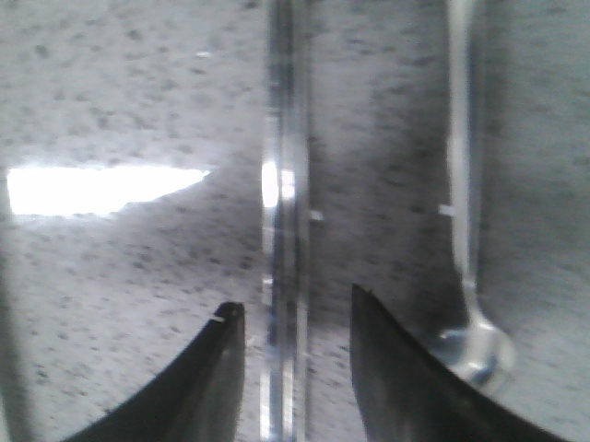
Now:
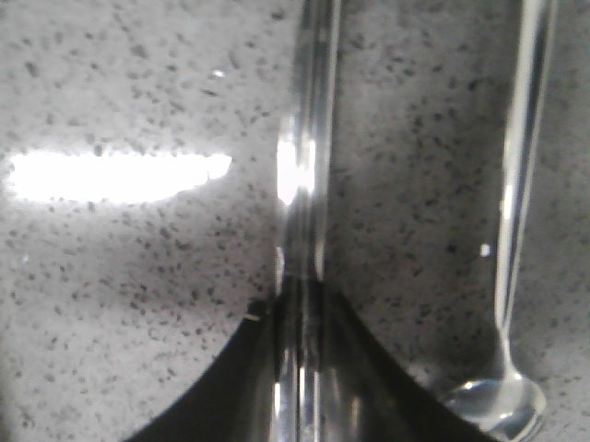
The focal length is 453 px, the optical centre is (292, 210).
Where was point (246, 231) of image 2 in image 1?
[233, 197]
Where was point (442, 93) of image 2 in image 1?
[395, 70]
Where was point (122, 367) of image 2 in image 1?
[127, 325]
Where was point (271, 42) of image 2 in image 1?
[249, 29]
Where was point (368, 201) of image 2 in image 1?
[339, 167]
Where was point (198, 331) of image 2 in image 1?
[194, 291]
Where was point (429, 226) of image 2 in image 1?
[395, 188]
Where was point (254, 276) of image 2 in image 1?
[247, 237]
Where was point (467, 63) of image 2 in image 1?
[419, 42]
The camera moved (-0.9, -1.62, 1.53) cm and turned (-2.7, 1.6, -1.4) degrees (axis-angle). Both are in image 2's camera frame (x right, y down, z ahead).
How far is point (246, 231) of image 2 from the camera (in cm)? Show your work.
In image 1: (233, 197)
Lens distortion: small
With the camera's turn undone = (233, 197) rotated by (2.7, -1.6, 1.4) degrees = (221, 174)
Disparity in y = 174 - 231 = -57 px
Pixels from centre = 174 - 210 = -36 px
Depth = (focal length * move down - pixels from centre * move ahead) / disparity = (453 * (-1.62) - (-36) * 1.53) / (-57) = (-733.86 - (-55.08)) / (-57) = -678.78 / (-57) = 11.9 cm
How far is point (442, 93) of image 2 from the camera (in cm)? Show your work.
In image 1: (395, 70)
Lens distortion: small
With the camera's turn undone = (395, 70) rotated by (2.7, -1.6, 1.4) degrees = (387, 50)
Disparity in x = 387 - 442 = -55 px
Pixels from centre = 387 - 292 = 95 px
Depth = (focal length * move right - pixels from centre * move ahead) / disparity = (453 * (-0.9) - 95 * 1.53) / (-55) = (-407.7 - 145.35) / (-55) = -553.05 / (-55) = 10.1 cm
